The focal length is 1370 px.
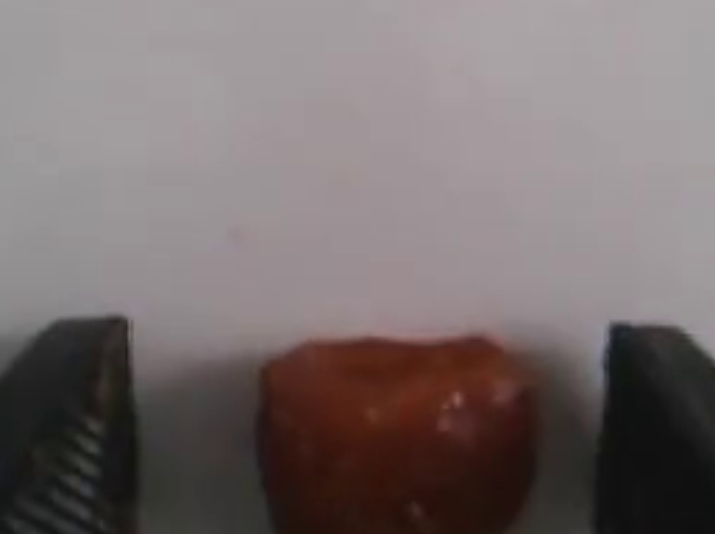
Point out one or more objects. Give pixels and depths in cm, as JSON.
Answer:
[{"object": "loose date", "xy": [393, 449], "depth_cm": 11.4}]

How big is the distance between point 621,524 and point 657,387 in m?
0.01

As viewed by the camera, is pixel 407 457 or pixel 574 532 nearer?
pixel 407 457

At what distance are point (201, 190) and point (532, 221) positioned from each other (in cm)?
3.1

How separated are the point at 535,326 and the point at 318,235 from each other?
0.02 meters

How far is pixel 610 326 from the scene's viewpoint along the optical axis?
0.12 meters

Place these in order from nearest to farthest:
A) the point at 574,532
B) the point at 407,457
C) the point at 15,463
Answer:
the point at 15,463 < the point at 407,457 < the point at 574,532

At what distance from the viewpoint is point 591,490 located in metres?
0.14

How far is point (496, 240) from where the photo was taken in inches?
5.06

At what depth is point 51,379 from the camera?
10.4 cm

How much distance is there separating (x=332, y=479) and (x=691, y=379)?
0.099ft

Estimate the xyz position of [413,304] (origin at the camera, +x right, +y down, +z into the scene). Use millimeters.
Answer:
(5, 3, 130)

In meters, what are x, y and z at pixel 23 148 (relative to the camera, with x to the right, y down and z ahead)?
(-0.030, -0.011, 0.125)

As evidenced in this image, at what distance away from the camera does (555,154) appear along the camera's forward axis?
12.7 centimetres

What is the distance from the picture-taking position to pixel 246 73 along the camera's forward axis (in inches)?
4.88

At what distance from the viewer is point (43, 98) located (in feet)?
0.41

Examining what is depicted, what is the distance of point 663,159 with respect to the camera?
0.13 m

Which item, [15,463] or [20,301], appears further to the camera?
[20,301]
